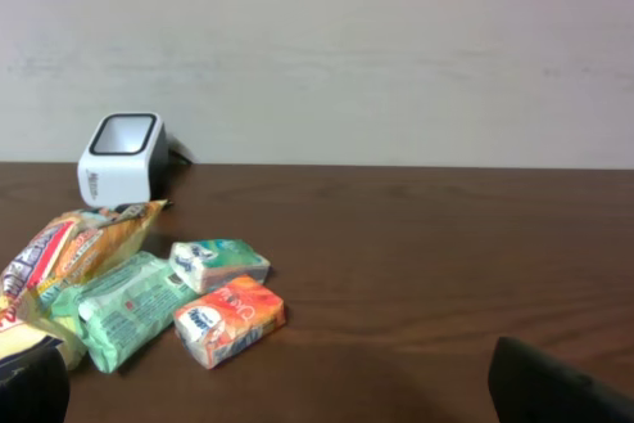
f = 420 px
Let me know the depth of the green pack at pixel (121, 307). 304 millimetres, roughly.
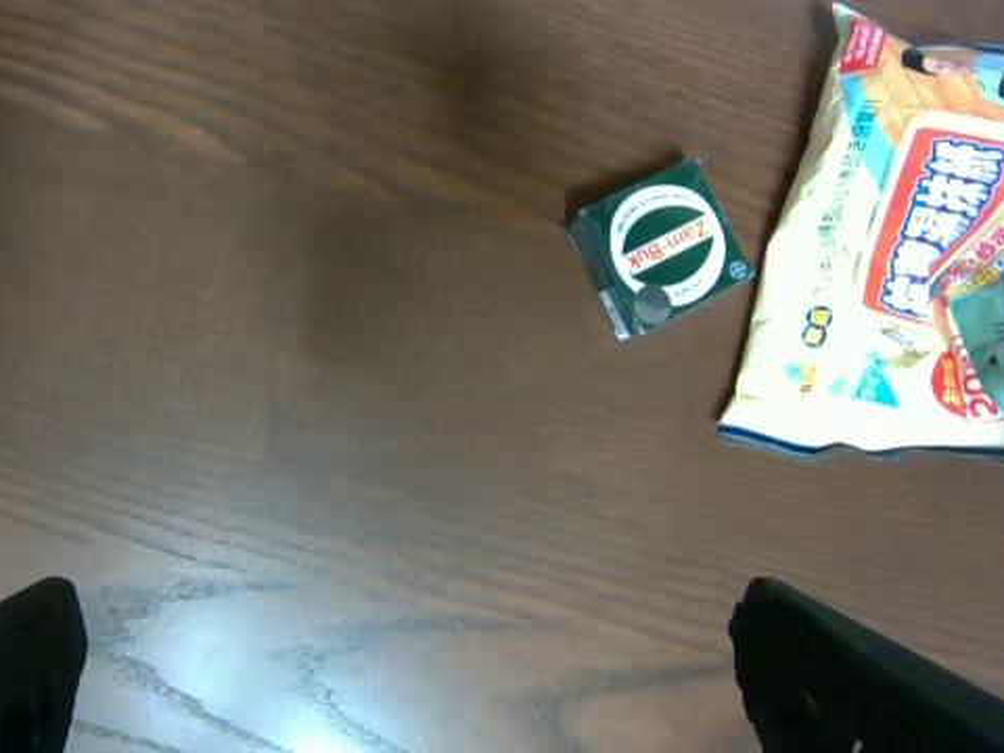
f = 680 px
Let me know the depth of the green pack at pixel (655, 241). 304 millimetres, roughly.
